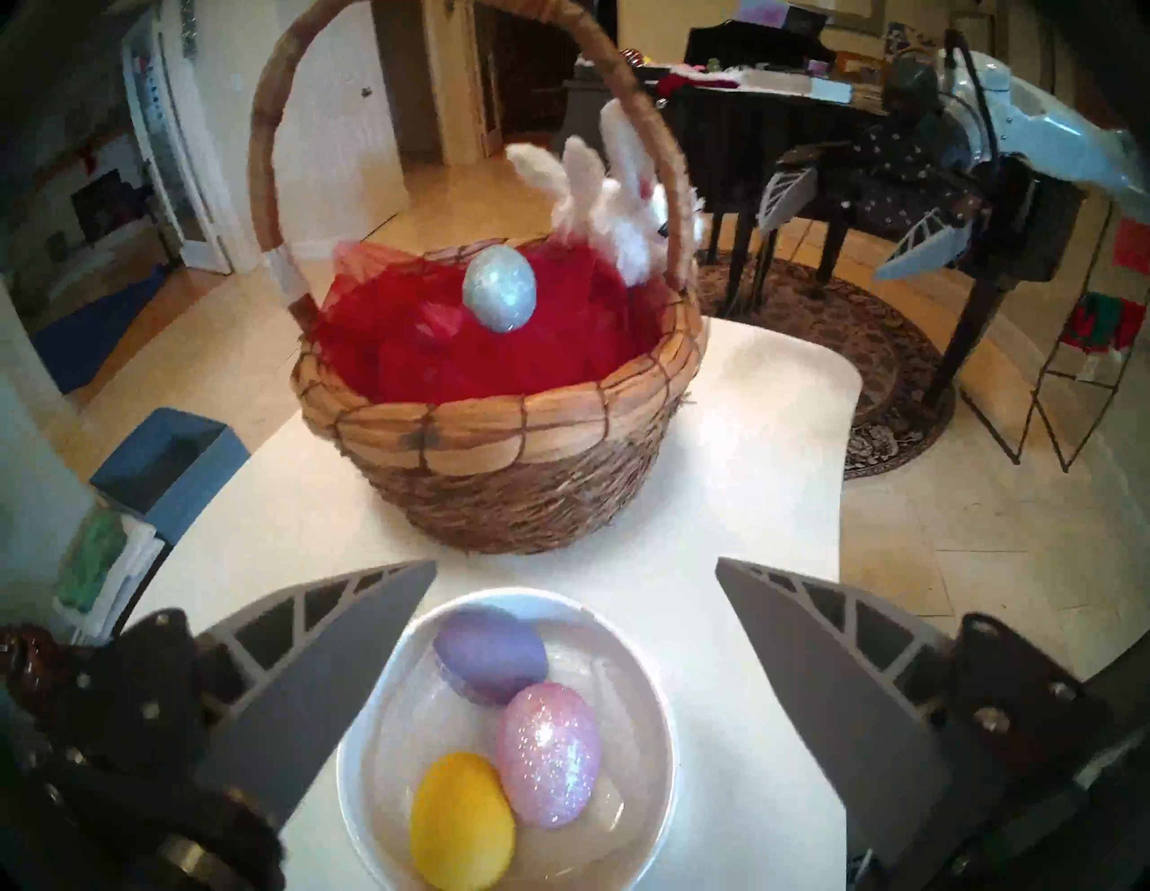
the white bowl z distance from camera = 17.2 cm.
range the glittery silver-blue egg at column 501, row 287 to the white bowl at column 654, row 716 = 21.5 cm.
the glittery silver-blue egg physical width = 4.3 cm.
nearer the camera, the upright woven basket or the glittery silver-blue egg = The upright woven basket.
